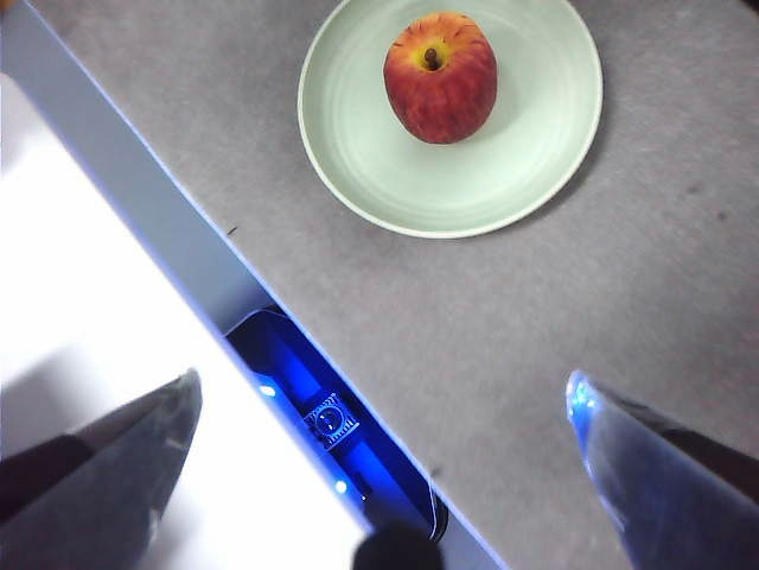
Query: Quick one: gripper-relative move to the apple @ (439, 78), all three components? Answer in a sentence.
Result: The fingertips will meet the apple @ (439, 78) after a gripper-frame move of 1.2 in to the right, 2.8 in up and 8.5 in forward.
Query: Exercise: find the lateral displacement from the fingertips to the plate @ (522, 156). Answer in a sentence.
Result: The lateral shift required before the jaws line up with the plate @ (522, 156) is 3.6 in to the right.
Query: How much reach is still needed along the approach axis to get level with the plate @ (522, 156)? Answer in a sentence.
Result: To be level with the plate @ (522, 156), the gripper must still advance 10.1 in.
Query: Tell me whether the hand should shift up or down, as the wrist camera sees it, to point at the plate @ (522, 156). Answer in a sentence.
Result: To line up on the plate @ (522, 156), the camera view shows the gripper should go up.
